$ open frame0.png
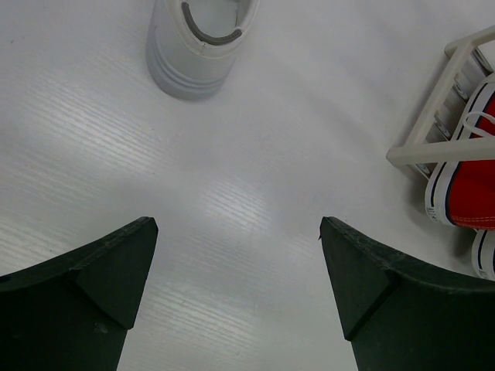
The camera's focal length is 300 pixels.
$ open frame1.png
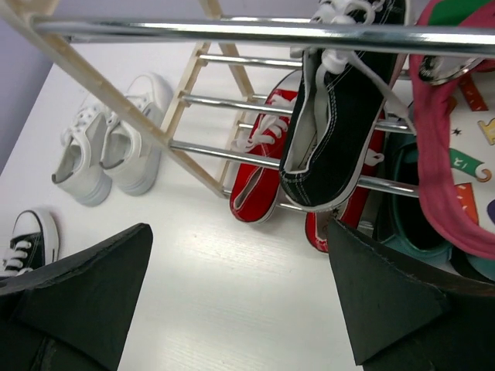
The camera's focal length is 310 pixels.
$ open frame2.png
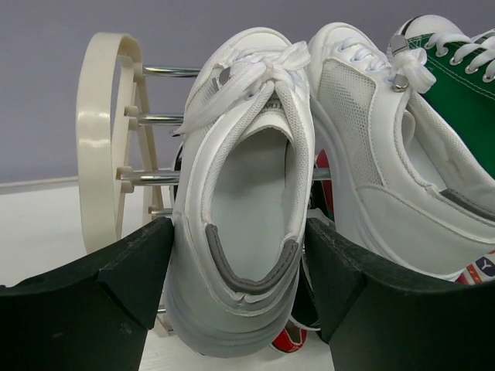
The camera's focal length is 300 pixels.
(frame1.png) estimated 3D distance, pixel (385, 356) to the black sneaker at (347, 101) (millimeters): 170
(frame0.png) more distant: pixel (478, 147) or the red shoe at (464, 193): red shoe at (464, 193)
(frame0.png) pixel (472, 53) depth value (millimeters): 379
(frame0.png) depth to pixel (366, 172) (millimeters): 350
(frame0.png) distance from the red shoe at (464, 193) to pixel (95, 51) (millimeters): 372
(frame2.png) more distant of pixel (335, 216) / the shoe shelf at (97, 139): pixel (335, 216)
